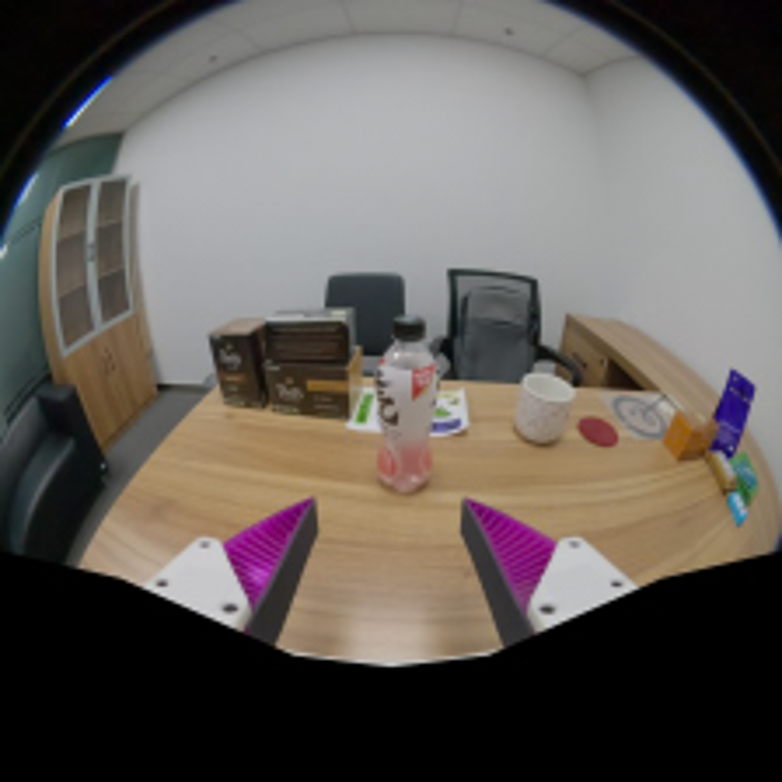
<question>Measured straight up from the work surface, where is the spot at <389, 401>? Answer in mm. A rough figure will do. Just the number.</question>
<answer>135</answer>
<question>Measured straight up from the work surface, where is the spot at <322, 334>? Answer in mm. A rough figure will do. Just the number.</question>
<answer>147</answer>
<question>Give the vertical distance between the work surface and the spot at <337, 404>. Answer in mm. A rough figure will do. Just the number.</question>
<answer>32</answer>
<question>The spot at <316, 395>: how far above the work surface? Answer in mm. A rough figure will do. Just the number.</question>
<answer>46</answer>
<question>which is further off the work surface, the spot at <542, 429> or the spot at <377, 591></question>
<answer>spot at <542, 429></answer>
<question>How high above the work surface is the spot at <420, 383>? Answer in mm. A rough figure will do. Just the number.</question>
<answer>155</answer>
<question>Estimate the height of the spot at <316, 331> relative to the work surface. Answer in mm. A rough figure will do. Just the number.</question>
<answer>152</answer>
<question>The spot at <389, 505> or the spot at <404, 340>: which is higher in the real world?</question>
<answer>spot at <404, 340></answer>
